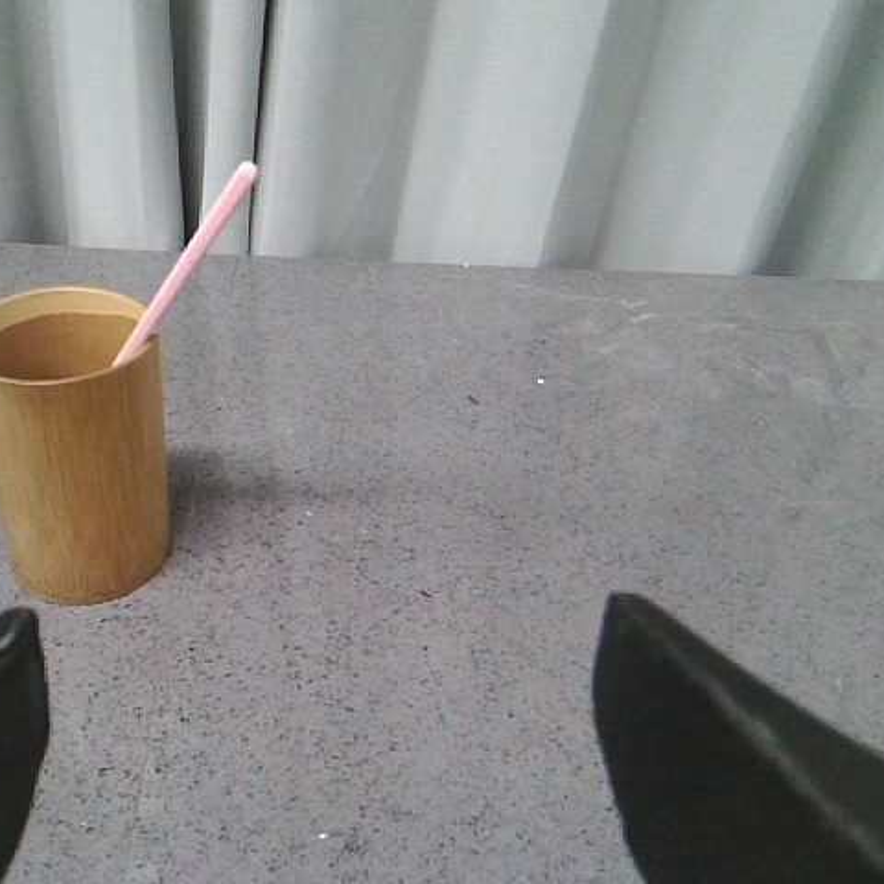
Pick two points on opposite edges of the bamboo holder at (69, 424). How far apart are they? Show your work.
Actual size ≈ 14.6 cm
Edge pixels: (42, 289), (121, 595)
Size in the image = sqrt((121 - 42)^2 + (595 - 289)^2) = 316 px
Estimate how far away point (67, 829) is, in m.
0.34
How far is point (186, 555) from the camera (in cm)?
45.8
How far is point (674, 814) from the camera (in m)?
0.09
